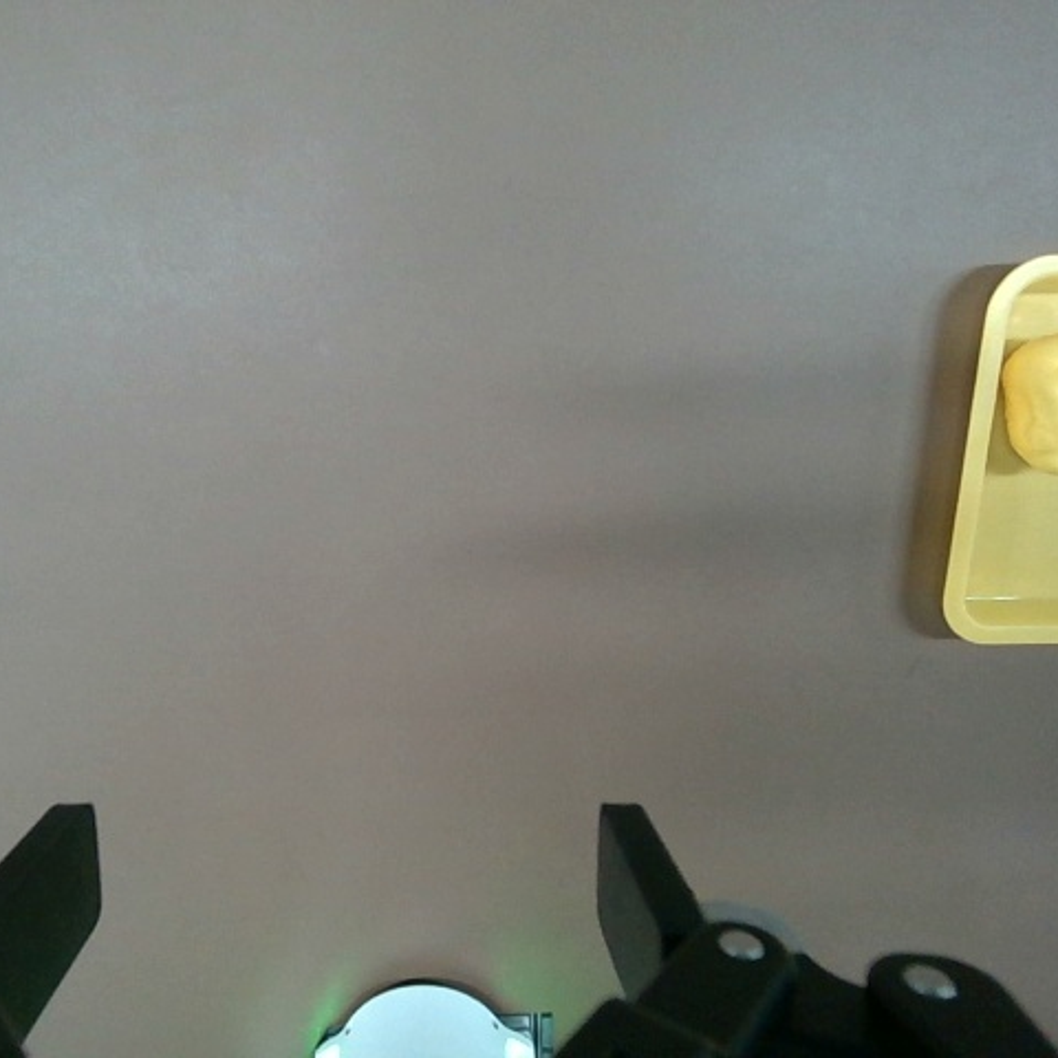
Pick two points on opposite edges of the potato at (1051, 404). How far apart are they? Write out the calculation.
Real size: about 8.8 cm
Edge pixels: (1051, 336), (1051, 472)
Size in the image = 472 - 336 = 136 px
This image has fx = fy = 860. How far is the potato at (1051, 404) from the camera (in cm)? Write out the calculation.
Distance = focal length * real size / size in the image = 860 * 8.8 / 136 = 55.6 cm
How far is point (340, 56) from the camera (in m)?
0.53
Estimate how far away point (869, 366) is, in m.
0.57
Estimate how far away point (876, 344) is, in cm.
56.5
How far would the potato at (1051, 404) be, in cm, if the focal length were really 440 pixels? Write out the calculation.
Distance = focal length * real size / size in the image = 440 * 8.8 / 136 = 28.5 cm
